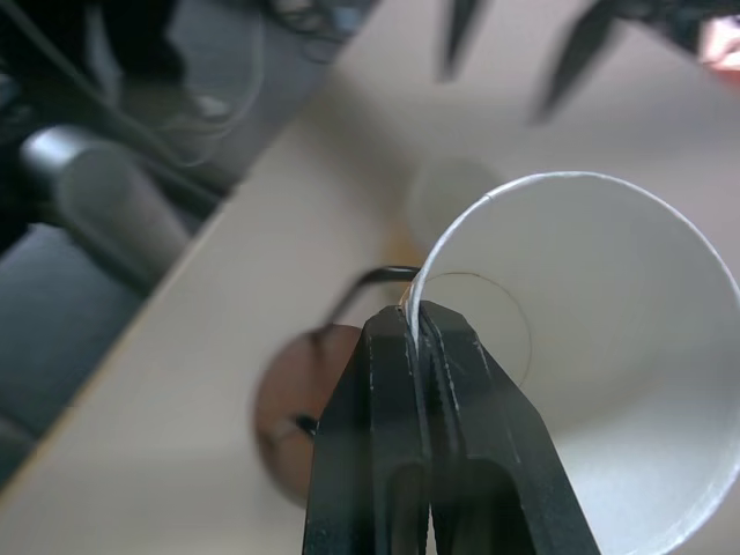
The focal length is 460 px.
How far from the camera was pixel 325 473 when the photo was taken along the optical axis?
0.191 ft

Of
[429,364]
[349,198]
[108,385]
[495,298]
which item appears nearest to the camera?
[429,364]

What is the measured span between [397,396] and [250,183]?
0.946 feet

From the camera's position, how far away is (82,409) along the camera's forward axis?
24.1 cm

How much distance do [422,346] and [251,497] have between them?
216mm

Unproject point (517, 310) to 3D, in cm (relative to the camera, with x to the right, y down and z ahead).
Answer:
(4.9, 1.0, 14.4)

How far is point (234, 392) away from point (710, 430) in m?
0.23

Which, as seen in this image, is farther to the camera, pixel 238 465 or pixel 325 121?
pixel 325 121

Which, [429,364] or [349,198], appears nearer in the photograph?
[429,364]

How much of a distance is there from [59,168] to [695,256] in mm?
451

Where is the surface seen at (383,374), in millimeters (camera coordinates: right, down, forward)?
(3, 14, 68)

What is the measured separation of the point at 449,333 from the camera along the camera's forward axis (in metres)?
0.07

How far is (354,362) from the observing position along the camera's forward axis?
0.246ft

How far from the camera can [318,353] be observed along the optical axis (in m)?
0.28

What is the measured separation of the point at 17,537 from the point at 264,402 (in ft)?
0.42

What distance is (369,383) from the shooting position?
67 millimetres

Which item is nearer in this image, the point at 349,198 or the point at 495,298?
the point at 495,298

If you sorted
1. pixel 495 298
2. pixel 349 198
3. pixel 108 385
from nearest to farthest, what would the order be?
pixel 495 298
pixel 108 385
pixel 349 198

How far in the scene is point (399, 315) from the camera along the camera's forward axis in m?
0.09

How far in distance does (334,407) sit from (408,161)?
1.096ft

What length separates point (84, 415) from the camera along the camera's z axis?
240 mm

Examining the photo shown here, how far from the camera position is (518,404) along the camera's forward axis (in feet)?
0.21

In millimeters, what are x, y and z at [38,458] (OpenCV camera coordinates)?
(-165, 92, 229)
